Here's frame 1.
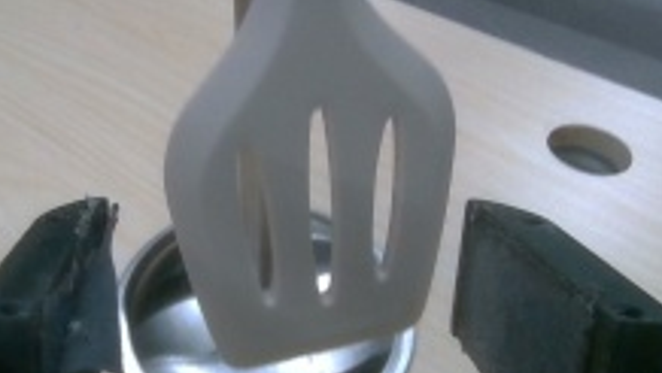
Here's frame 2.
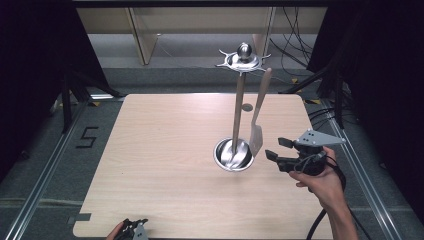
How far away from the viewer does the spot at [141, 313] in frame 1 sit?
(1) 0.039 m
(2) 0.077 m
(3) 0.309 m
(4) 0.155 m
3
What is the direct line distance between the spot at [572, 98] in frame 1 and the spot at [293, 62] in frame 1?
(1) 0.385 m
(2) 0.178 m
1
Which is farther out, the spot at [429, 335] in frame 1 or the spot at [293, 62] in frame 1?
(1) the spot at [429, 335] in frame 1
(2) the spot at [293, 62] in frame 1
1
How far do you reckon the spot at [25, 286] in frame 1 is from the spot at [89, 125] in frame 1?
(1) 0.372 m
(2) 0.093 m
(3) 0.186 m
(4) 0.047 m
1
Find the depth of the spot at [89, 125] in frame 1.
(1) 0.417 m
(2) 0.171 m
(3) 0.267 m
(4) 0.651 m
1
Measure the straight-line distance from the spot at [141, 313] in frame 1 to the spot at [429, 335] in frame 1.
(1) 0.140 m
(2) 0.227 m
1
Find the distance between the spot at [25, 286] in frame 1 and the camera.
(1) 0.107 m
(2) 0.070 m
2
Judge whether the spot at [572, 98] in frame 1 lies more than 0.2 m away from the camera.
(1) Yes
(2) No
1
